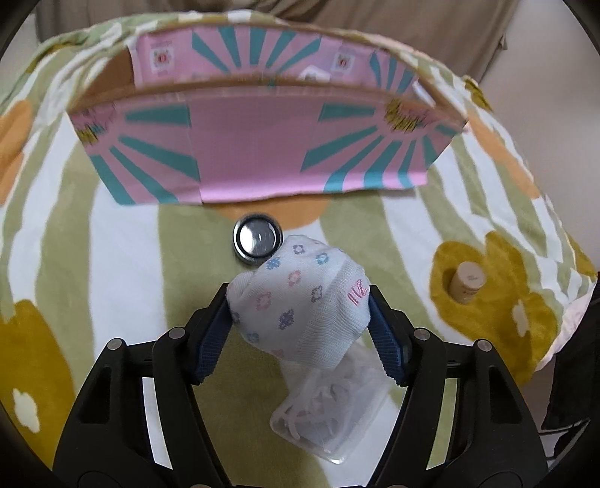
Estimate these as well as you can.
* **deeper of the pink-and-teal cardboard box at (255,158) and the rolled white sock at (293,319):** The pink-and-teal cardboard box
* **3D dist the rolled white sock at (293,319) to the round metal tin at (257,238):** 4 in
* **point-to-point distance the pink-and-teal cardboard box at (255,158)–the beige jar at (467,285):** 9 in
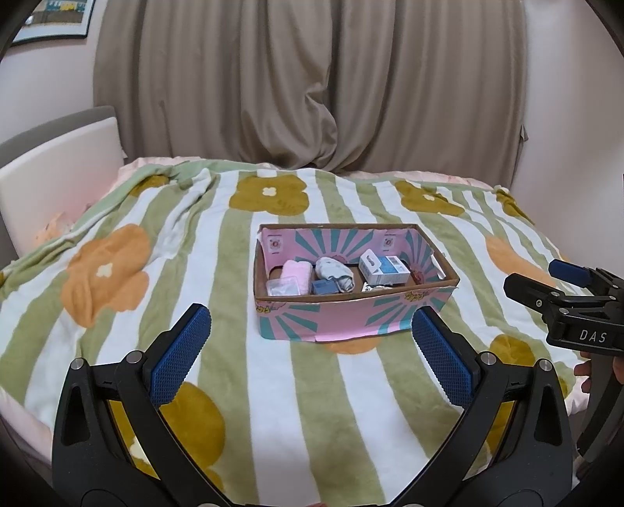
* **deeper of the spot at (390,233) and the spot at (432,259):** The spot at (390,233)
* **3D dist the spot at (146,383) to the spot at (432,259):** 16 in
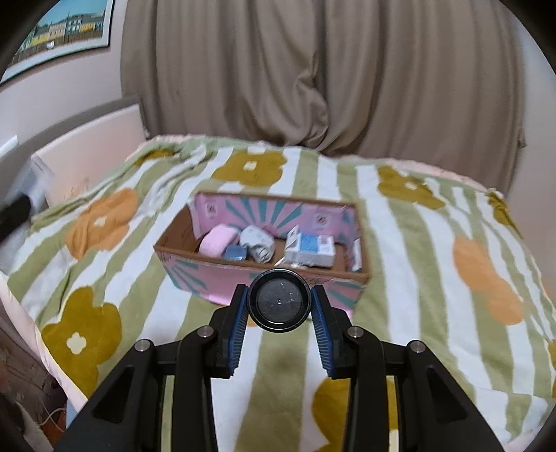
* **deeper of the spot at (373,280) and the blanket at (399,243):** The blanket at (399,243)
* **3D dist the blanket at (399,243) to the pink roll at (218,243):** 15 in
